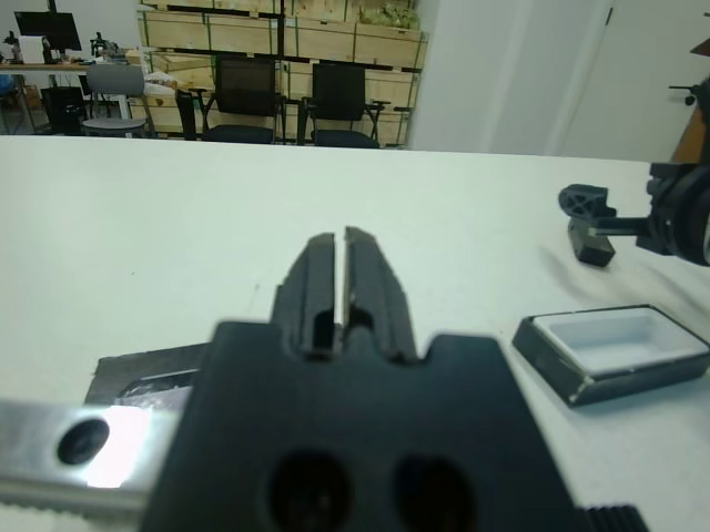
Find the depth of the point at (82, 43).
Roughly 9.3 feet from the viewpoint.
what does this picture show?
a dark gripper points out over a white table with an open box and another gripper on the right, and there are chairs and stacked wooden crates in the background.
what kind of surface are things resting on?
a white tabletop
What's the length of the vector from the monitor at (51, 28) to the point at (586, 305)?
My estimate is 13.0 feet.
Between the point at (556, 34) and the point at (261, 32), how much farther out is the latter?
The point at (261, 32) is 1.1 feet farther back.
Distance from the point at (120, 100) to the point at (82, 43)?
About 3.9 feet.
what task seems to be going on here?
unclear, maybe handling a small box
